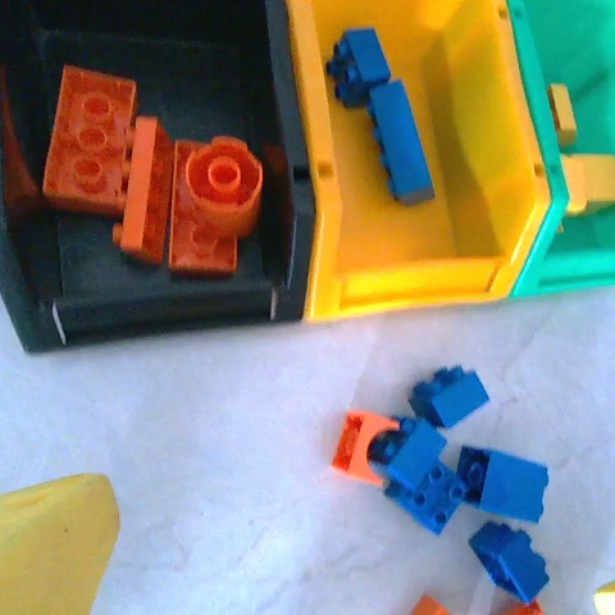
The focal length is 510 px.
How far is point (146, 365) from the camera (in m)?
0.250
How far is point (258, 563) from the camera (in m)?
0.252
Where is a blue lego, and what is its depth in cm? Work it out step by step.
Location: (442, 400)
Edges: (434, 376), (461, 418)
Size in pixels = sqrt((461 - 434)^2 + (418 - 376)^2) = 50 px
Actual size ≈ 2.6 cm
Depth = focal length * actual size / size in pixels = 510 * 2.6 / 50 = 26.5 cm
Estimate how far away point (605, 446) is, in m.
0.337
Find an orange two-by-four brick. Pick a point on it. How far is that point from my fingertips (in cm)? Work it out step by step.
Where the fingertips would meet: at (367, 499), depth ≈ 9.3 cm
Orange two-by-four brick: at (86, 165), depth ≈ 23.4 cm
Forward = object depth - fingertip depth = 23.4 - 9.3 = 14.1 cm
Right of the fingertips ≈ -13.1 cm
Down from the fingertips ≈ -10.2 cm
Total distance = sqrt(forward^2 + right^2 + down^2) = sqrt(14.1^2 + (-13.1)^2 + (-10.2)^2) = 21.8 cm
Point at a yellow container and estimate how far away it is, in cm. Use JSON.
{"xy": [470, 77], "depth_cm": 28.3}
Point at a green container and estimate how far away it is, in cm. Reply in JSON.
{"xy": [602, 48], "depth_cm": 34.0}
